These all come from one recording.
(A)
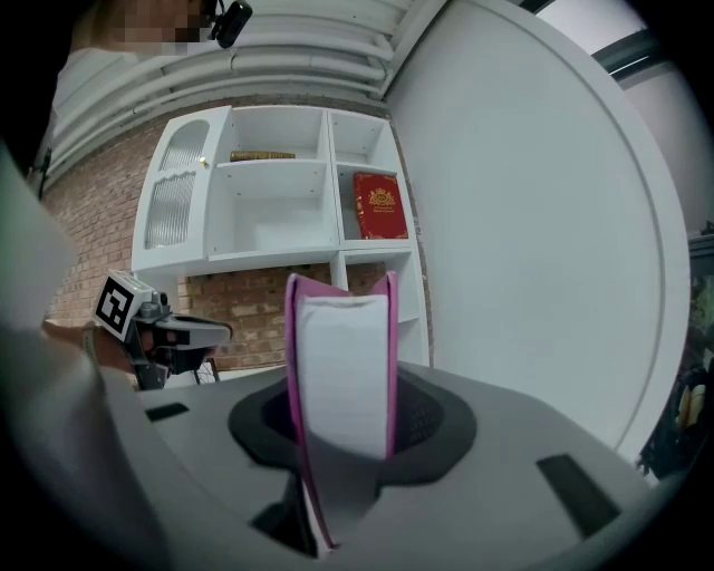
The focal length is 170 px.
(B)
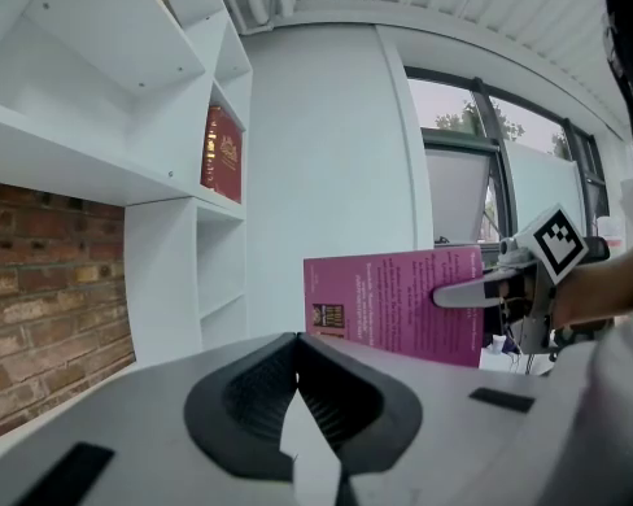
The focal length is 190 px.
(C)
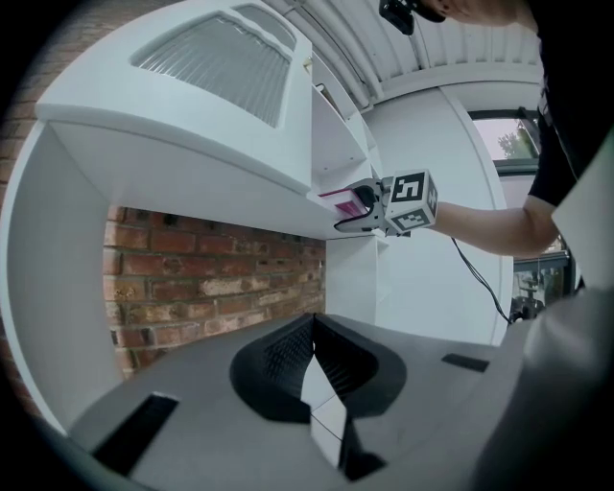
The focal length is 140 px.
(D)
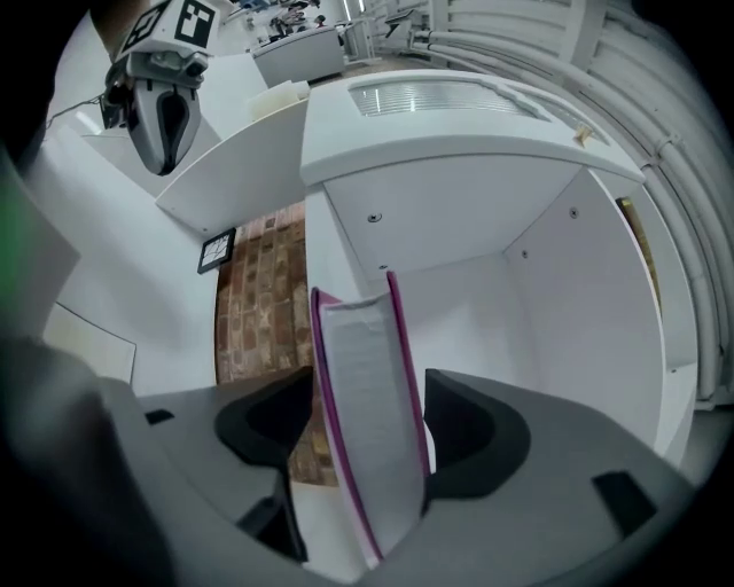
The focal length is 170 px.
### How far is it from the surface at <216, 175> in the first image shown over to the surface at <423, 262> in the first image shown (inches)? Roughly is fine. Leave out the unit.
43

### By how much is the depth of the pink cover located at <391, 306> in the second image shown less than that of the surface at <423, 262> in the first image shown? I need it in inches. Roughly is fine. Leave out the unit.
30

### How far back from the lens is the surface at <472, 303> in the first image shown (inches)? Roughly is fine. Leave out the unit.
28

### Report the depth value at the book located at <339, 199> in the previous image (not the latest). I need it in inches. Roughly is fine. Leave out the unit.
11

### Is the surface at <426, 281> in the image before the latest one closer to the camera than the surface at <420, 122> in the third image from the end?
yes

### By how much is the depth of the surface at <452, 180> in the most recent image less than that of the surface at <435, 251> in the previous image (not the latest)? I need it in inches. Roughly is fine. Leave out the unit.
26

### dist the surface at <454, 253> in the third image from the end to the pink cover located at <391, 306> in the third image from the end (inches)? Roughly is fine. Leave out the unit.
4

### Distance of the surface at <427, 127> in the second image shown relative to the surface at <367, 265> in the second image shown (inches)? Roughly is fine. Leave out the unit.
61

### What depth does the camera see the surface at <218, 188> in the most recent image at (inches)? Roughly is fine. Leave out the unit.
13

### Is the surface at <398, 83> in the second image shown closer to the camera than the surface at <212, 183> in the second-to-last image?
no

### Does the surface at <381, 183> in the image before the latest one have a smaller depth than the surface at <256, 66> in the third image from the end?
yes

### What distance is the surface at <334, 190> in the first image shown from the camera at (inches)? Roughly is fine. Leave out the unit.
21

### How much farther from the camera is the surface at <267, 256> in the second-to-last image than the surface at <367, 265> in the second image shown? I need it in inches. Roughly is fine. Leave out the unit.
9

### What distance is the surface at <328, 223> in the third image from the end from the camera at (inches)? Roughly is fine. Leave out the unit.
37

